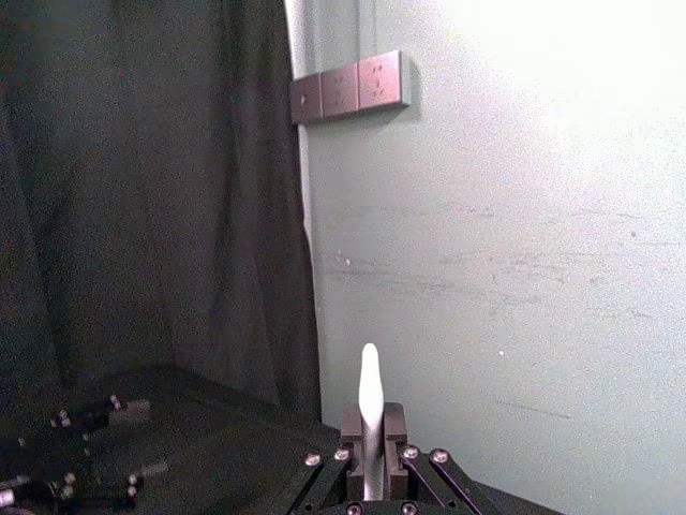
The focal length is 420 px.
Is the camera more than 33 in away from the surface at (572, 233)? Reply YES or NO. NO
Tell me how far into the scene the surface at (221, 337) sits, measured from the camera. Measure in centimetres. 88.2 cm
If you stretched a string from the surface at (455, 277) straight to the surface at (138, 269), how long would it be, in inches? 22.8 in
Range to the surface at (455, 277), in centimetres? 75.0 cm
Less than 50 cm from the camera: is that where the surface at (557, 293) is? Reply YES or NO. NO
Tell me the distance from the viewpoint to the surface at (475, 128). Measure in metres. 0.692 m
